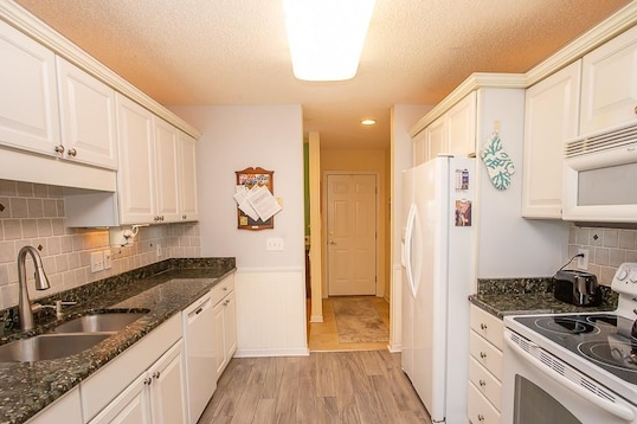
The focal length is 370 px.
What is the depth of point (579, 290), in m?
1.946
